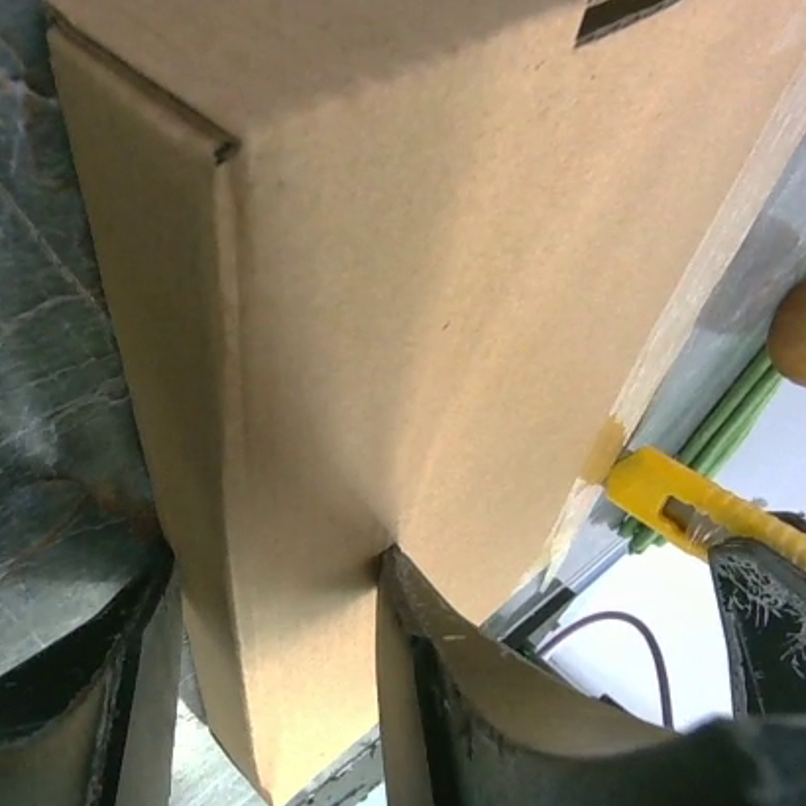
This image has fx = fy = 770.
Tell me the gap between the fingertips and the brown cardboard box located at (402, 225). In centimeters, please. Round it. Spell it out.
Answer:
eight centimetres
